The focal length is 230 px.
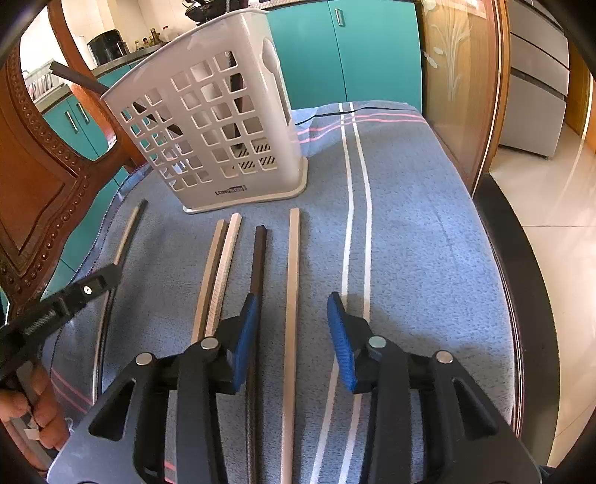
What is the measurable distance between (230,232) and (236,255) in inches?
0.83

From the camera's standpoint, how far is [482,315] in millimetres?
83

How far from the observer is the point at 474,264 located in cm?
10.2

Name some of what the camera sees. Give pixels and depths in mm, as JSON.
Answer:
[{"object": "nubbly blue towel", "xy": [417, 238], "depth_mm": 127}, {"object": "square beige chopstick", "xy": [292, 268], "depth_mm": 141}]

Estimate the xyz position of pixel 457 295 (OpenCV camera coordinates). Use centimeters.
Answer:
(8.6, 2.8, 9.7)

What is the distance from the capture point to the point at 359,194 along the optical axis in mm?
164

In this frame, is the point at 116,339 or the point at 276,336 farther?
the point at 116,339

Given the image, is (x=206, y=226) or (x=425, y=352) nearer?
(x=425, y=352)

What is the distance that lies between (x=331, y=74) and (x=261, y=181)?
3.511ft

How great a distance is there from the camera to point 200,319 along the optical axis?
13.4 cm

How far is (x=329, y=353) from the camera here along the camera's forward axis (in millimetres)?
106

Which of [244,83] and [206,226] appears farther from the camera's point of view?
[206,226]

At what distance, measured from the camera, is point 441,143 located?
840 mm

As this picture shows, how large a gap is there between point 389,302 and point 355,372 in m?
0.054

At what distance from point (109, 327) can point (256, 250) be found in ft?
0.537

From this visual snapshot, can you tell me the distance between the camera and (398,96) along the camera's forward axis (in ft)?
3.028

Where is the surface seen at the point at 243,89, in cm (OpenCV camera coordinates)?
(-3.2, -9.6, 11.9)

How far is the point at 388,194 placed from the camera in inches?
6.06
